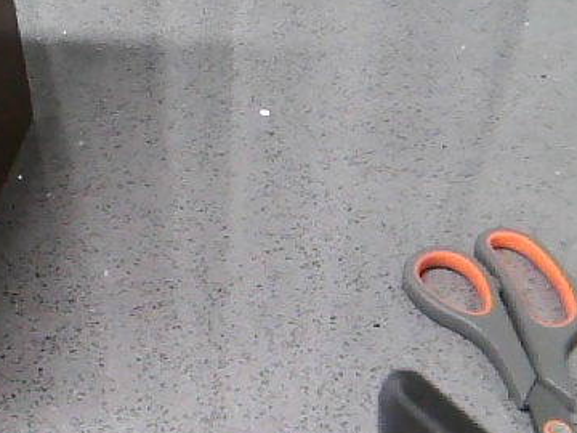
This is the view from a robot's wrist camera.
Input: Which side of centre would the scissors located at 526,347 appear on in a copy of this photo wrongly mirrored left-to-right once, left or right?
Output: Left
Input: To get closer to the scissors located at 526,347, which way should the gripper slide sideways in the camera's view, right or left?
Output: Right
